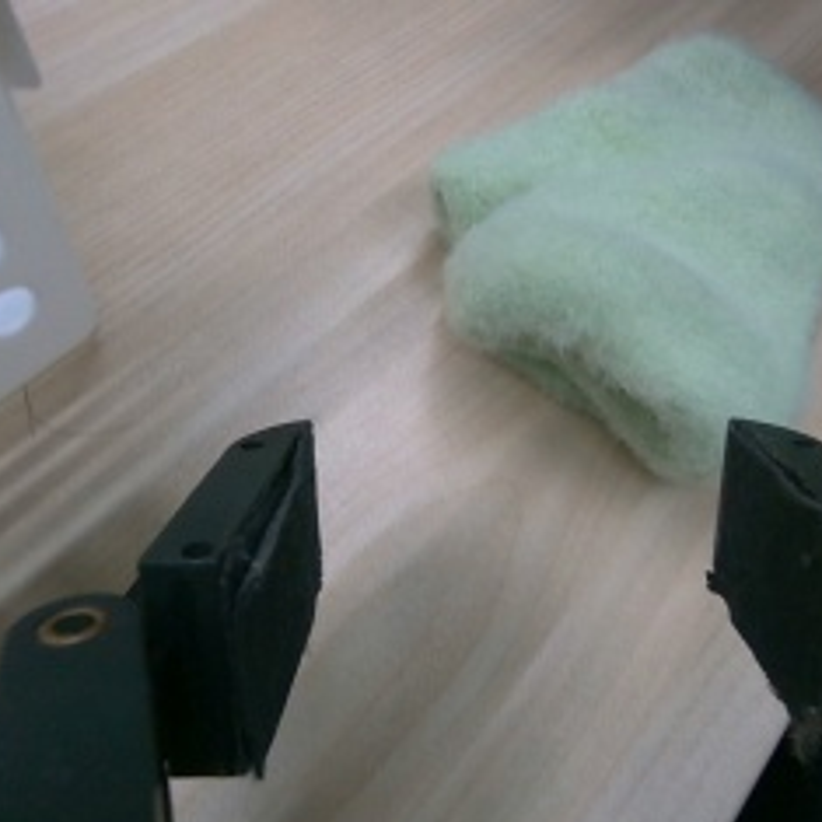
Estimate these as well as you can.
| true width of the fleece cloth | 7.2 cm |
